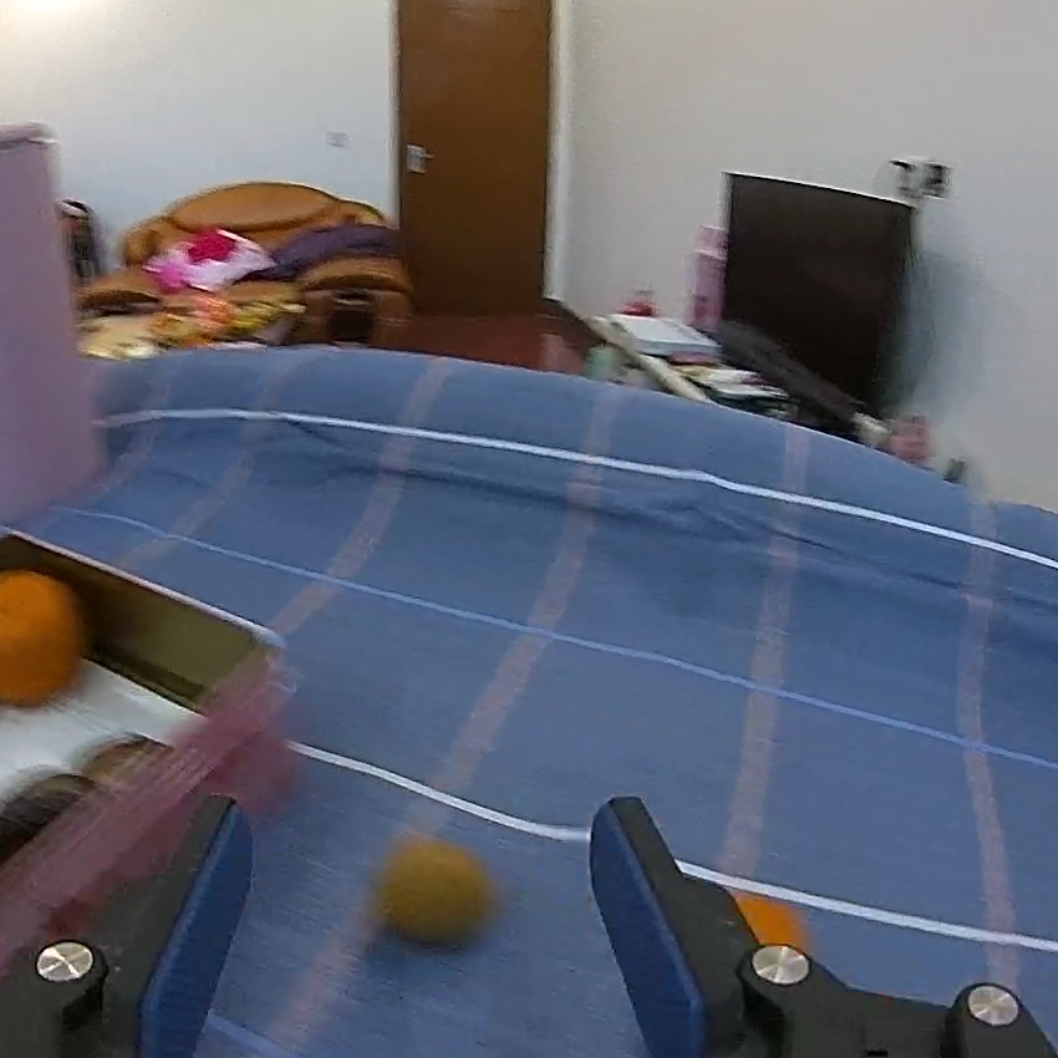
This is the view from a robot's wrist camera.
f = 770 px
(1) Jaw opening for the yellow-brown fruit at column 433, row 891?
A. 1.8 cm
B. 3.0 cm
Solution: B.
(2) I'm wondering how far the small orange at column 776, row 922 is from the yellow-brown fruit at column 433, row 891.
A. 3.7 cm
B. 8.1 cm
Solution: B.
